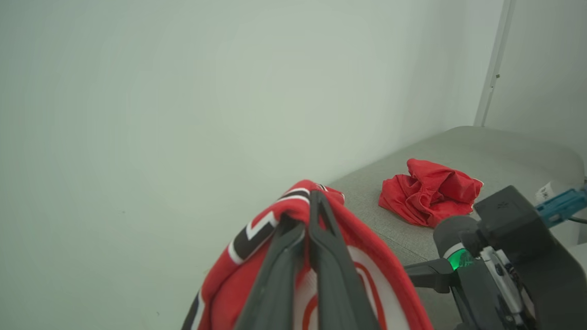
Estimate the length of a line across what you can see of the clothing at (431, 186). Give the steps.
Actual span: about 12.6 cm
Endpoints: (418, 224), (439, 164)
Span in pixels = sqrt((439 - 418)^2 + (224 - 164)^2) = 64 px
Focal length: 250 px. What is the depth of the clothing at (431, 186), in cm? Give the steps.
Distance from the camera = focal length * actual span / span in pixels = 250 * 12.6 / 64 = 49.2 cm
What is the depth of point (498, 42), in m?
1.247
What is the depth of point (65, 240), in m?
0.371
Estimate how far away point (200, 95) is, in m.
0.433
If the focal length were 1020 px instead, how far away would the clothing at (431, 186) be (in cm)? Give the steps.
Distance from the camera = focal length * actual span / span in pixels = 1020 * 12.6 / 64 = 200.8 cm
